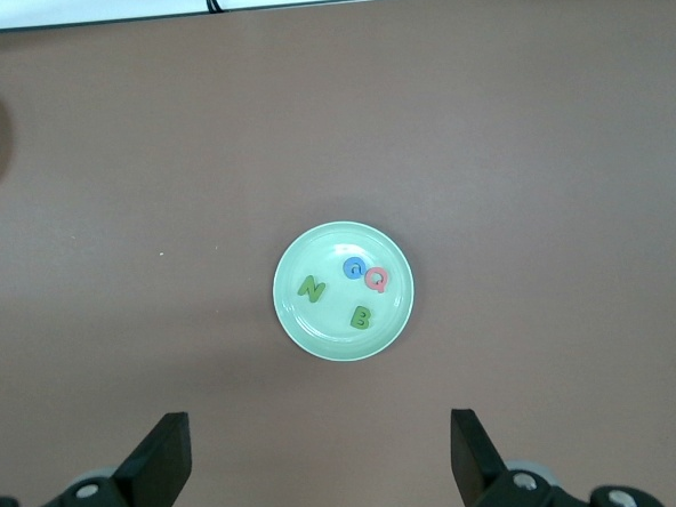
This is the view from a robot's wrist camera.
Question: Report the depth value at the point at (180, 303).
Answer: 0.655 meters.

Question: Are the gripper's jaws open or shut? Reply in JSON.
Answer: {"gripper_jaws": "open"}

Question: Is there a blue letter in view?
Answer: Yes, there is.

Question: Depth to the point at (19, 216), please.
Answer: 0.661 meters.

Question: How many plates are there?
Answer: There is one plate.

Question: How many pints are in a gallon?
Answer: There are eight pints in a gallon.

